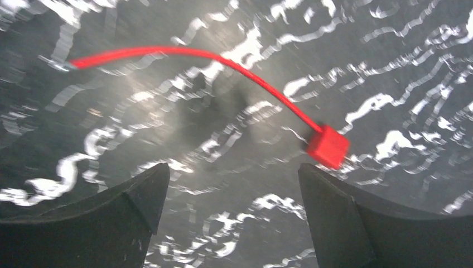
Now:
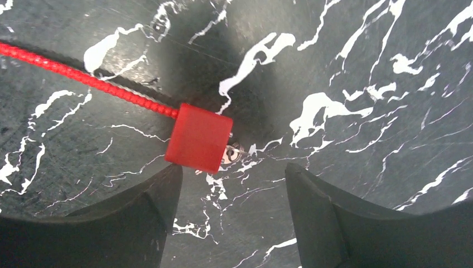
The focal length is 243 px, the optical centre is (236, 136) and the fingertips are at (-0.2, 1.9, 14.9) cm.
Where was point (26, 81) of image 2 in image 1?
[250, 90]
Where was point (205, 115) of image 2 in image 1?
[335, 132]
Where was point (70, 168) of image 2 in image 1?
[248, 150]
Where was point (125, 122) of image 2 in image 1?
[291, 128]
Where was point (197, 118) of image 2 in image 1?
[330, 133]
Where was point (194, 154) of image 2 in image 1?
[326, 156]
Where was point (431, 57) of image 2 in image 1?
[461, 123]
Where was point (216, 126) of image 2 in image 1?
[339, 141]
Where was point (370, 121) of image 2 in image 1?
[424, 155]
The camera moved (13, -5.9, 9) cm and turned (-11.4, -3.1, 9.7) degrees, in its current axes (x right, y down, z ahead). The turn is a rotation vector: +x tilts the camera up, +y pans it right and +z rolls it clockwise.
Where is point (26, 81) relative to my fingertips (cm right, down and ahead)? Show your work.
Match in image 1: (250, 90)
Lens distortion: small
Corrected for the turn = (250, 90) rotated by (11.4, 3.1, -9.7) degrees = (252, 34)
Disparity in x = 252 - 26 = 226 px
Pixels from centre = 252 - 236 = 16 px
Depth = (focal length × move right - pixels from centre × move ahead) / disparity = (243 × 13 - 16 × 9) / 226 = (3159 - 144) / 226 = 3015 / 226 = 13.3 cm
Right of the camera ≈ -11.7 cm
Down from the camera ≈ -3.1 cm
From the fingertips = (right, down, depth) - fingertips = (-11.7, -3.1, 13.3) - (-0.2, 1.9, 14.9) = (-11.5, -5.0, -1.6) cm
If I closed now, would that point be between the fingertips? no
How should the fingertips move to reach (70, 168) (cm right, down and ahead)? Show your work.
Match in image 1: (248, 150)
Lens distortion: small
Corrected for the turn = (248, 150) rotated by (11.4, 3.1, -9.7) degrees = (259, 98)
Disparity in x = 259 - 70 = 189 px
Pixels from centre = 259 - 236 = 23 px
Depth = (focal length × move right - pixels from centre × move ahead) / disparity = (243 × 13 - 23 × 9) / 189 = (3159 - 207) / 189 = 2952 / 189 = 15.6 cm
Right of the camera ≈ -10.8 cm
Down from the camera ≈ 2.1 cm
From the fingertips = (right, down, depth) - fingertips = (-10.8, 2.1, 15.6) - (-0.2, 1.9, 14.9) = (-10.6, 0.2, 0.7) cm
If I closed now, would that point be between the fingertips? no
